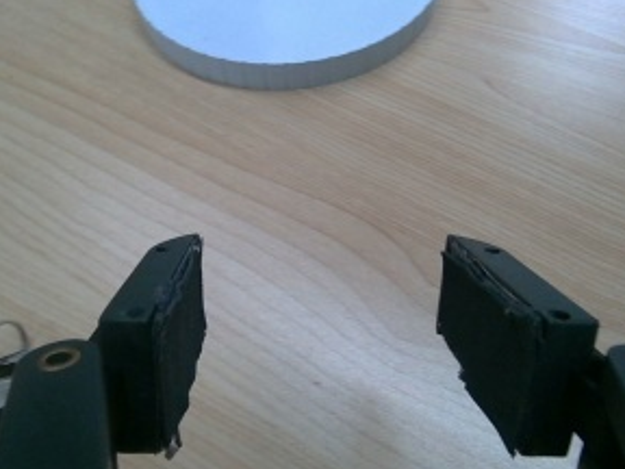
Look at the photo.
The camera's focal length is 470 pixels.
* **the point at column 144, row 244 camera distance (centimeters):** 18.8
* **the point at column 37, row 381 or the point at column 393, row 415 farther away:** point at column 393, row 415
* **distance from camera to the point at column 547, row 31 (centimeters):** 24.4
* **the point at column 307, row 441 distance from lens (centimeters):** 15.3
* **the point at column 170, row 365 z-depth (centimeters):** 7.2
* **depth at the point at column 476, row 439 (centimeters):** 15.3
